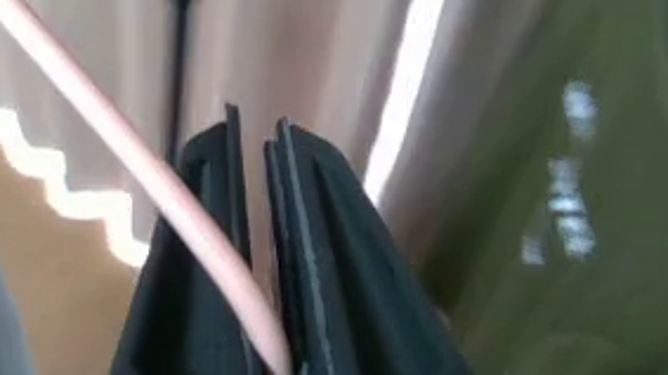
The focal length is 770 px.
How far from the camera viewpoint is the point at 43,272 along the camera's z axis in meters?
1.291

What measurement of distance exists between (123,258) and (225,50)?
0.543 meters

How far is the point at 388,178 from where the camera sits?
2.927 ft

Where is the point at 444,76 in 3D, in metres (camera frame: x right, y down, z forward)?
(0.101, -0.106, 0.766)

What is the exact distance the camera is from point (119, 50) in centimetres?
104.7

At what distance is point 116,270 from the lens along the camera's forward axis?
4.312 ft

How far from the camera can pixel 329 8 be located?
791mm

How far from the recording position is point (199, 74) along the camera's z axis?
97.8 centimetres

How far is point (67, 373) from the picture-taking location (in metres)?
1.179

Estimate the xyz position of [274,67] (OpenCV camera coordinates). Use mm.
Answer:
(-72, -139, 895)

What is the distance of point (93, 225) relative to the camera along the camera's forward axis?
1367mm

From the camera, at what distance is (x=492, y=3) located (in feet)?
2.313

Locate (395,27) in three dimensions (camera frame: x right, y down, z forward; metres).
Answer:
(0.055, -0.155, 0.765)
